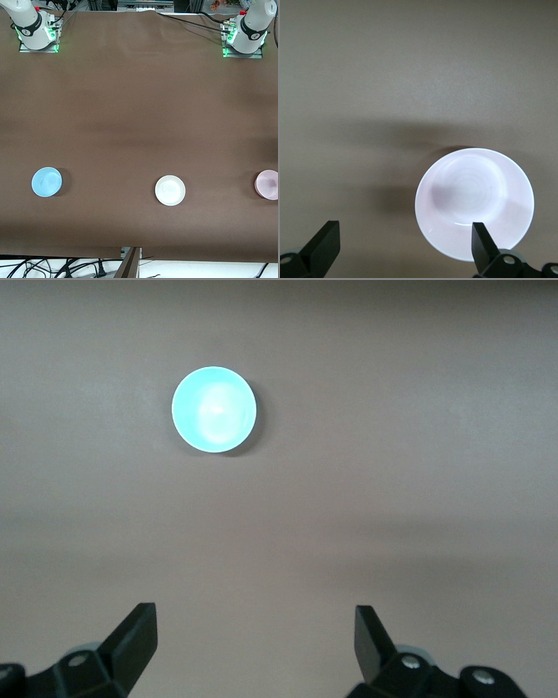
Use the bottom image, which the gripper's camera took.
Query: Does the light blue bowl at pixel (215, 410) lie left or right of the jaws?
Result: left
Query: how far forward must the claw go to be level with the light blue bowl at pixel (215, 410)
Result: 14.5 in
